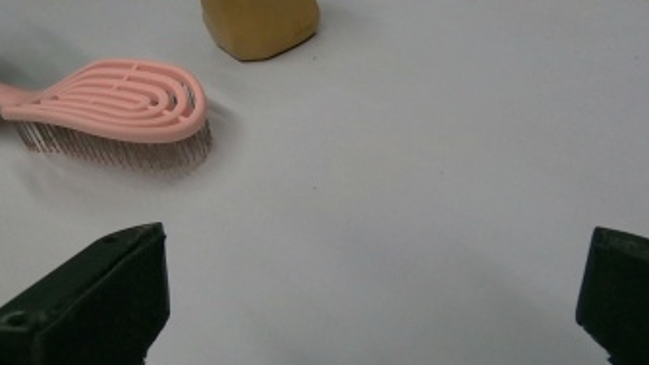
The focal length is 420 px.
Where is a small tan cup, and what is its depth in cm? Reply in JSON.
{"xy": [259, 6], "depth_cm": 27.6}
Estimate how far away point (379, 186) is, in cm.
21.1
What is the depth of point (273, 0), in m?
0.278
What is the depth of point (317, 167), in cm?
22.6
